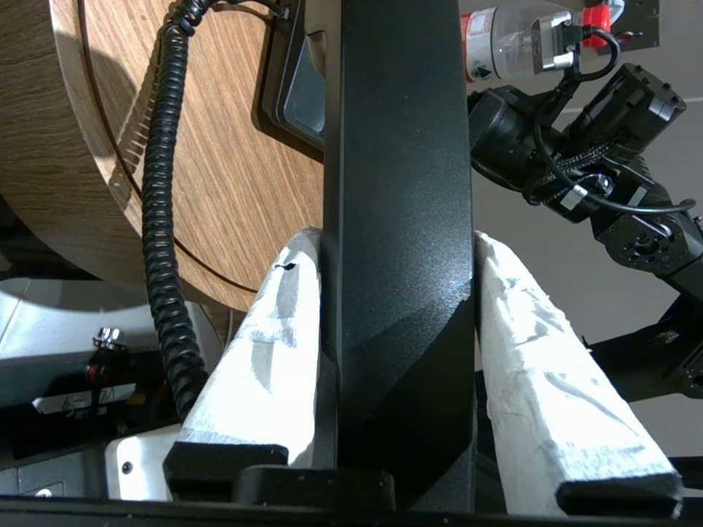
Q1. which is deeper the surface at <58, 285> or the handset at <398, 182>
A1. The surface at <58, 285>.

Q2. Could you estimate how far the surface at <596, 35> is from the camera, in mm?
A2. 397 millimetres from the camera.

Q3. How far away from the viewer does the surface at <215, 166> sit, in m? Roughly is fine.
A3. About 0.35 metres.

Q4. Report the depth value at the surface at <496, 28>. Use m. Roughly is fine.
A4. Maybe 0.43 metres.

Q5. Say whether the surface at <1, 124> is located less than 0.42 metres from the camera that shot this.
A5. yes

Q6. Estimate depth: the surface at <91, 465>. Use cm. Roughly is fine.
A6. About 42 centimetres from the camera.

